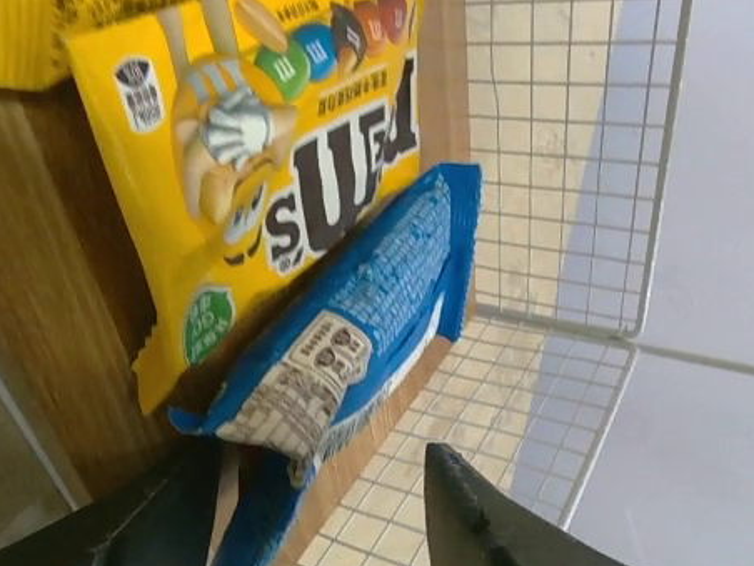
Question: For a narrow frame that holds only half the photo, right or left, which half should go in so the part of the small yellow candy bag @ (x=252, y=112) is excluded?
Answer: right

Question: For someone being photographed and looking back at this camera, is the small yellow candy bag @ (x=252, y=112) on their right or left?
Answer: right

